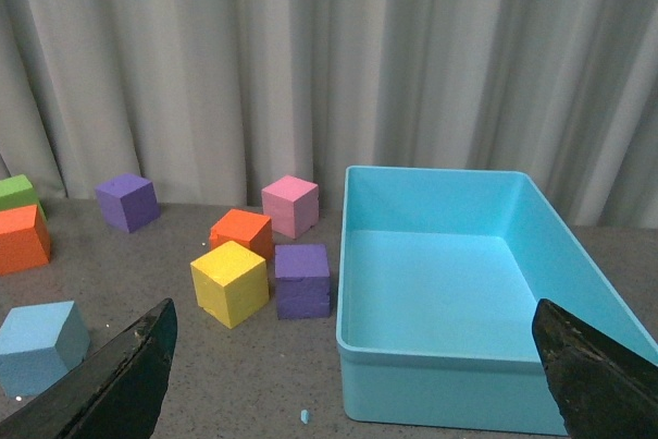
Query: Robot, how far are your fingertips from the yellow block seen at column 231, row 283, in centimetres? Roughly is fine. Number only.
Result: 36
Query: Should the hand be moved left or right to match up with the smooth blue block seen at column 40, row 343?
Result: left
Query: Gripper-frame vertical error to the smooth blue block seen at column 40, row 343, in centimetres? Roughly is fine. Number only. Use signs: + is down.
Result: 22
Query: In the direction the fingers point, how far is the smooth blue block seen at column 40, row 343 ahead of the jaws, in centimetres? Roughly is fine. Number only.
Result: 19
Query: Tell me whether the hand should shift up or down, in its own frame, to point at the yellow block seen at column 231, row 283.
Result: down
